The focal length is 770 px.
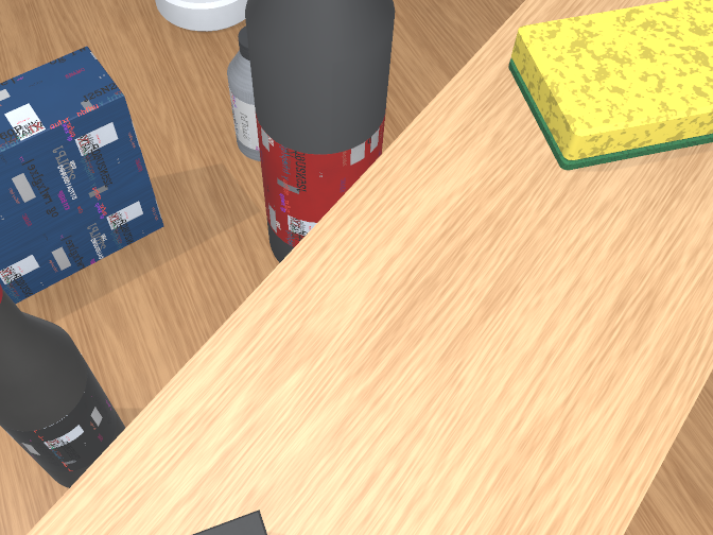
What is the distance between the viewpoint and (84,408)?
45.0 centimetres

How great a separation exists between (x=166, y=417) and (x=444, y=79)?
21.42 inches

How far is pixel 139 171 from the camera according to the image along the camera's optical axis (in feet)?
1.90

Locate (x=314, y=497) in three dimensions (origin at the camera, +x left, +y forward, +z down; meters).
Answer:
(0.015, 0.274, 0.082)

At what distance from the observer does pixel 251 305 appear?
315mm

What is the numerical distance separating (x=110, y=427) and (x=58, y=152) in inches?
7.45

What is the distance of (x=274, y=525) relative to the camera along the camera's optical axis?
0.27 m

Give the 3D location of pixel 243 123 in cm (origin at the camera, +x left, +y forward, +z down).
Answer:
(9.7, 65.4, -12.3)

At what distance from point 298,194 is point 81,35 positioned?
0.38 metres

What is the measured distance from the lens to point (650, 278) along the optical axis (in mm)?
329

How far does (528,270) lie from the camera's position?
0.33 m

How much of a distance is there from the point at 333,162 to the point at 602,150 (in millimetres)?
197

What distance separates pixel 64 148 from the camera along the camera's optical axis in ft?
1.70

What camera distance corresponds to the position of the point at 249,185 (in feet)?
2.21

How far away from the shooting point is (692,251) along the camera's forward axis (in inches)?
13.26

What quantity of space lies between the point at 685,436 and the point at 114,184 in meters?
0.46

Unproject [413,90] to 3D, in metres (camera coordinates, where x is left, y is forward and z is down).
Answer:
(-0.054, 0.741, -0.169)
